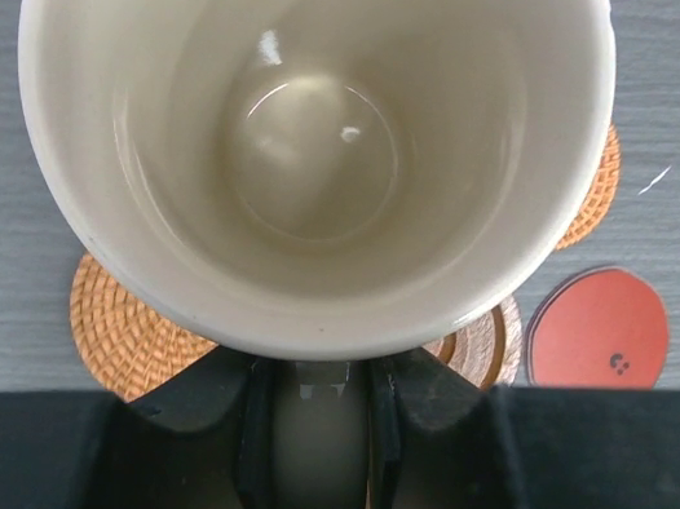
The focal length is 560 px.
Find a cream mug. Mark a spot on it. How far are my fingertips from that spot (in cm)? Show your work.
Where the fingertips would meet: pixel (318, 306), depth ≈ 14.9 cm
Cream mug: pixel (340, 36), depth ≈ 14.7 cm
Forward = object depth - fingertip depth = 14.7 - 14.9 = -0.2 cm
Right of the fingertips ≈ 0.6 cm
Down from the fingertips ≈ -7.1 cm
Distance = √(forward² + right² + down²) = √((-0.2)² + 0.6² + (-7.1)²) = 7.1 cm
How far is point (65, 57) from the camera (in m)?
0.086
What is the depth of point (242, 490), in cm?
7.9
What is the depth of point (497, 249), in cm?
8.9
